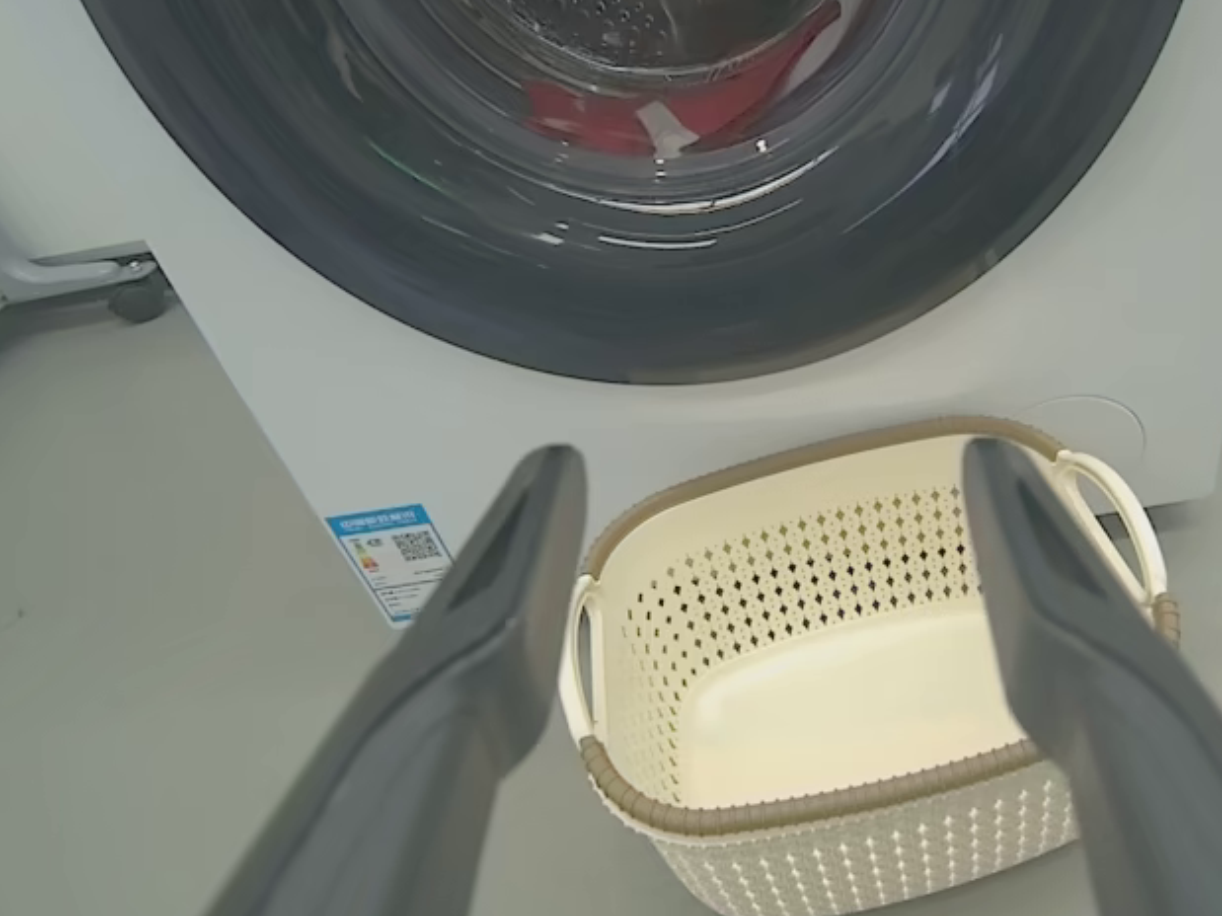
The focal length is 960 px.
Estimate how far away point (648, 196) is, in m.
0.489
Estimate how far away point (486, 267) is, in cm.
47.3
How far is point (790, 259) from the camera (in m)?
0.474
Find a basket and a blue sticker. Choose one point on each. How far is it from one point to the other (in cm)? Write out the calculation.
Basket: at (719, 630), depth: about 58.3 cm
Blue sticker: at (393, 547), depth: about 62.0 cm
Gap in the image plane: about 21.6 cm
Depth gap = 62.0 - 58.3 = 3.7 cm
Straight-line distance = sqrt(gap in the image plane^2 + depth gap^2) = sqrt(21.6^2 + 3.7^2) = 21.9 cm
